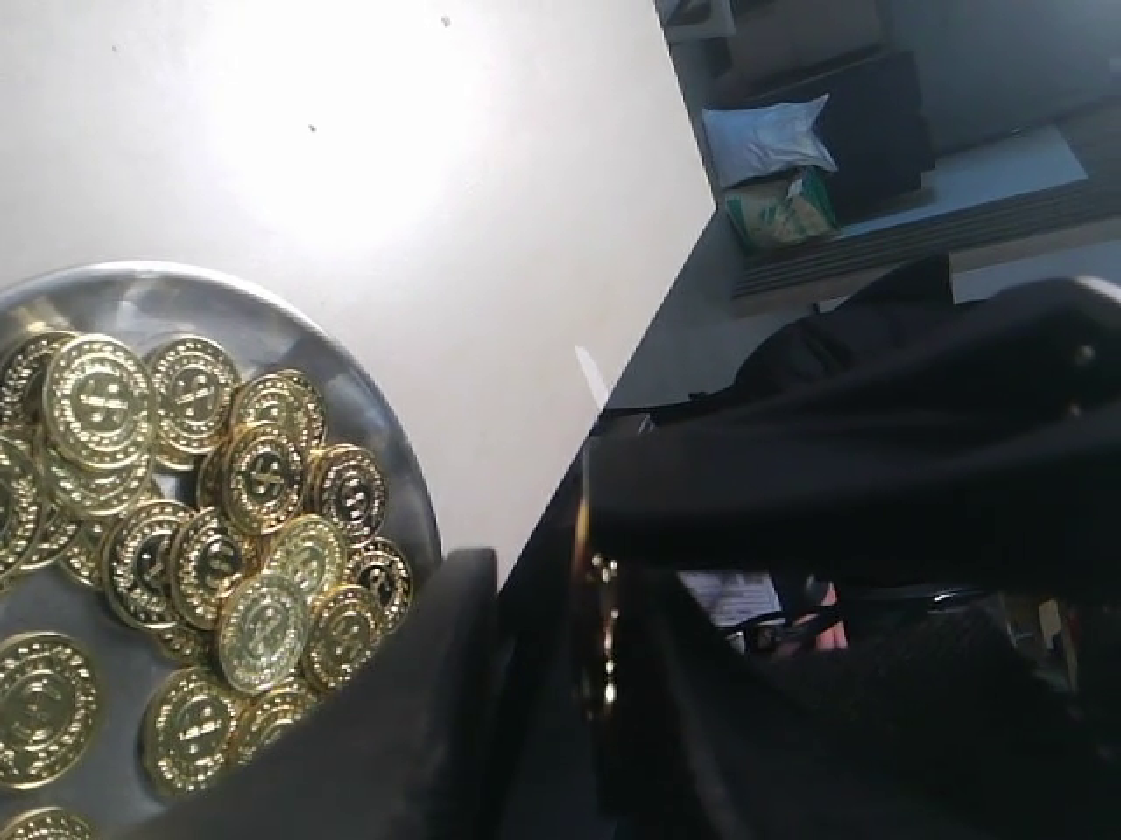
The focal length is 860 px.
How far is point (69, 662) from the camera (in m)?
0.210
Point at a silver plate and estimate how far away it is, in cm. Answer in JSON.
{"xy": [146, 305], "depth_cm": 24.0}
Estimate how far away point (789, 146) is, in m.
3.441
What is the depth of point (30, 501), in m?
0.204
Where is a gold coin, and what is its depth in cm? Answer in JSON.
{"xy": [48, 683], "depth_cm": 20.5}
